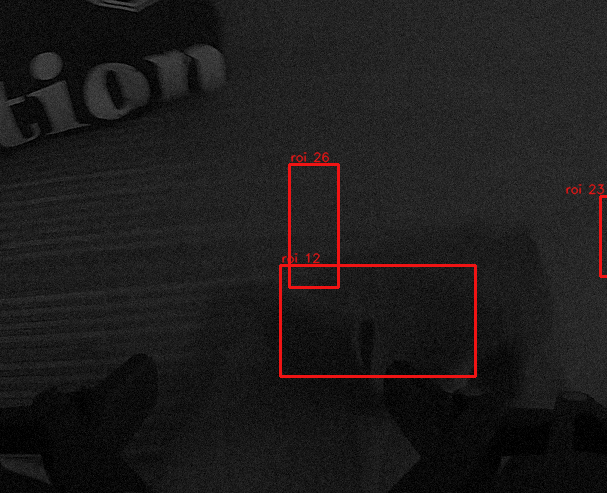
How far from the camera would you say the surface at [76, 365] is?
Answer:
The range from the camera to the surface at [76, 365] is 17.1 cm.
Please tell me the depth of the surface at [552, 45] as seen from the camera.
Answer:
The camera sees the surface at [552, 45] at a depth of 33.9 cm.
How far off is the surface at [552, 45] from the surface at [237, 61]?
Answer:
The surface at [237, 61] and the surface at [552, 45] are 27.2 cm apart.
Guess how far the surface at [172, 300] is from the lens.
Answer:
The range from the camera to the surface at [172, 300] is 19.1 cm.
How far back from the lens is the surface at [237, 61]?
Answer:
In this image, the depth of the surface at [237, 61] is roughly 26.7 cm.
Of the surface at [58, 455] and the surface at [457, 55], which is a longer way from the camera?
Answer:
Of the pair the surface at [58, 455] and the surface at [457, 55], the one farther out is the surface at [457, 55].
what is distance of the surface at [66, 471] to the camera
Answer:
The camera's distance to the surface at [66, 471] comes out to 6.2 cm.
